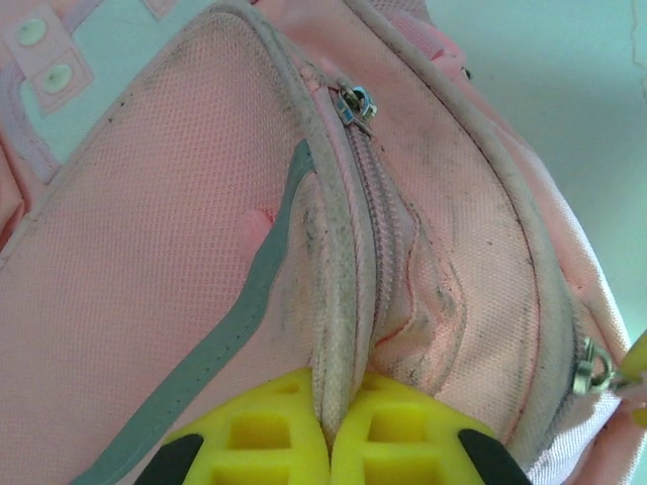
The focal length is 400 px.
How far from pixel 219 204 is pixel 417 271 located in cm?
6.3

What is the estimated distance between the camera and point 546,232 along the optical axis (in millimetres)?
92

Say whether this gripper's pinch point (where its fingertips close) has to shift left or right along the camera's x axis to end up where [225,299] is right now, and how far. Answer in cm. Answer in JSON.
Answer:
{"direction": "left", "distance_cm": 3.2}

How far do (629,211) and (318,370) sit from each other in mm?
250

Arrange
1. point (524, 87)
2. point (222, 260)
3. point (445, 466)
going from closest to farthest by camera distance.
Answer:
point (445, 466), point (222, 260), point (524, 87)

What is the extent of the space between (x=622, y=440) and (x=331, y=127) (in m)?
0.12

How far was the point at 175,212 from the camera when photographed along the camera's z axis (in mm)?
125

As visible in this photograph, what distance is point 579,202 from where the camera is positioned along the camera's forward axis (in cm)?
23.9

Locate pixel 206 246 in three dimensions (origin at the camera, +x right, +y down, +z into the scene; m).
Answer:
(-0.036, 0.001, 0.122)

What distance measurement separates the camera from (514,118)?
0.824 feet

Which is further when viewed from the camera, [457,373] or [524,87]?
[524,87]

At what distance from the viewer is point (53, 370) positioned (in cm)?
15.9

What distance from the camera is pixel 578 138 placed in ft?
0.81

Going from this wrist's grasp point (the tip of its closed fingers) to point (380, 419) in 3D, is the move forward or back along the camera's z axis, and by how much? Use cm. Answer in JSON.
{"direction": "back", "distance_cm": 2.3}

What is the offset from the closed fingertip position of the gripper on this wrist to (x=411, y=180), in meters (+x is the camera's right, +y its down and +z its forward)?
(0.020, -0.050, 0.005)

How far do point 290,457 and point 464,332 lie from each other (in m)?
0.05

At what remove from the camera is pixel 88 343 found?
15.1cm

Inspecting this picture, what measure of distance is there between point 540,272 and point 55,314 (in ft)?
0.56

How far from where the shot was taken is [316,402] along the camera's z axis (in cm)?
7.2

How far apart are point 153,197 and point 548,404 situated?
12.2 centimetres

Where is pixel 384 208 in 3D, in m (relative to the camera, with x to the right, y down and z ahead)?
(0.013, -0.007, 0.085)

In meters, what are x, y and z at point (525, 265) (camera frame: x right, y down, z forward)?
(0.046, 0.005, 0.091)

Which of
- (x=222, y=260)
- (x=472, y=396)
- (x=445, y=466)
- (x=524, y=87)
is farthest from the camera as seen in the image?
(x=524, y=87)

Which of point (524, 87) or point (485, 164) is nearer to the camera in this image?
point (485, 164)

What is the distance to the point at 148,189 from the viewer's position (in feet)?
0.42

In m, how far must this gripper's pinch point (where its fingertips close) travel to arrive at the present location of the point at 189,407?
0.06
